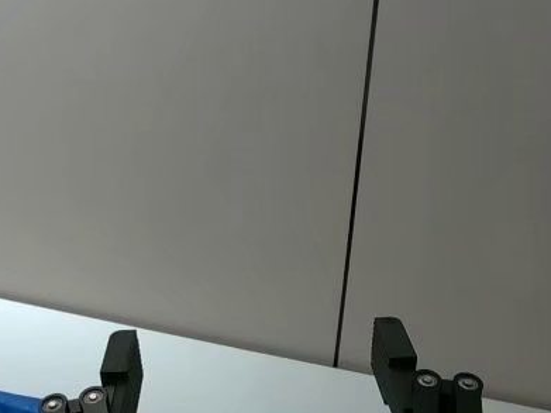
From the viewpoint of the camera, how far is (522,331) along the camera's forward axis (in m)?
0.54

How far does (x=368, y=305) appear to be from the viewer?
1.848 feet

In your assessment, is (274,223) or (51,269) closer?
(274,223)

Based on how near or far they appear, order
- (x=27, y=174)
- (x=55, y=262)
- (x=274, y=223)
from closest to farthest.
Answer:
(x=274, y=223), (x=27, y=174), (x=55, y=262)

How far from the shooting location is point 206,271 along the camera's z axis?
23.14 inches

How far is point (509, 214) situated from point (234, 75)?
27.2 cm

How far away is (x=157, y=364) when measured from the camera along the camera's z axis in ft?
1.88

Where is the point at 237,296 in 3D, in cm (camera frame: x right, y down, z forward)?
(-4.1, 9.6, 59.2)

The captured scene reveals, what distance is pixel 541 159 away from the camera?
1.553 feet

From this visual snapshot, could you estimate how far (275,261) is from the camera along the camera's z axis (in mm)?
566

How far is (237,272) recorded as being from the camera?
58.0 centimetres

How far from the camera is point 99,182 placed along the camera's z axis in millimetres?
571

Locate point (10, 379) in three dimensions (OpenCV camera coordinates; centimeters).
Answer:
(-26.4, 17.3, 53.6)

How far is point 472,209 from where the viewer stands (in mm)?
503

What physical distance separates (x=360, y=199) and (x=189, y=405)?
0.833ft

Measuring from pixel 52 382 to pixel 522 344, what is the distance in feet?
1.50

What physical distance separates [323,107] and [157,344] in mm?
312

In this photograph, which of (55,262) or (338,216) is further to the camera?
(55,262)

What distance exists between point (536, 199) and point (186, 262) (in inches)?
13.36

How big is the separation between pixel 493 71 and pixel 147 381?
428 mm

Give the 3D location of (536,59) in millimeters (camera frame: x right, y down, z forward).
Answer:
(204, -115, 445)

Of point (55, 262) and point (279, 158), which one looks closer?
point (279, 158)

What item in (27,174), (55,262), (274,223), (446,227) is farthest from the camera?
(55,262)
